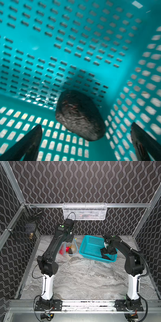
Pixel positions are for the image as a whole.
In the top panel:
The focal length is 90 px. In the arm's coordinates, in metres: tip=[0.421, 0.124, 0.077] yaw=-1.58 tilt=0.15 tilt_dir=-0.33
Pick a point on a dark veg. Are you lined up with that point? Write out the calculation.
Dark veg: pixel (79, 114)
Where the gripper would land: (85, 113)
Offset right in the picture ≈ -0.007 m
Offset up in the picture ≈ -0.001 m
Picture right, in the arm's axes = (cos(yaw), sin(yaw)) = (cos(-1.58), sin(-1.58)) = (-0.009, -1.000)
Picture up, in the arm's axes = (-sin(yaw), cos(yaw)) = (1.000, -0.009)
Move = offset right · picture right + offset up · picture up = -0.007 · (-0.009, -1.000) + (-0.001) · (1.000, -0.009) = (-0.001, 0.007) m
New position = tip + move = (0.421, 0.124) + (-0.001, 0.007) = (0.420, 0.131) m
Length of the move = √((-0.001)² + 0.007²) = 0.007 m
Lined up (within 0.02 m)? 0.007 < 0.02, so yes
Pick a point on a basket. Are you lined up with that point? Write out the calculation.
Basket: pixel (46, 41)
Where the gripper would land: (85, 113)
Offset right in the picture ≈ -0.052 m
Offset up in the picture ≈ 0.083 m
Picture right, in the arm's axes = (cos(yaw), sin(yaw)) = (cos(-1.58), sin(-1.58)) = (-0.009, -1.000)
Picture up, in the arm's axes = (-sin(yaw), cos(yaw)) = (1.000, -0.009)
Move = offset right · picture right + offset up · picture up = -0.052 · (-0.009, -1.000) + 0.083 · (1.000, -0.009) = (0.083, 0.051) m
New position = tip + move = (0.421, 0.124) + (0.083, 0.051) = (0.504, 0.175) m
Length of the move = √(0.083² + 0.051²) = 0.097 m
Lined up (within 0.02 m)? 0.097 ≥ 0.02, so no
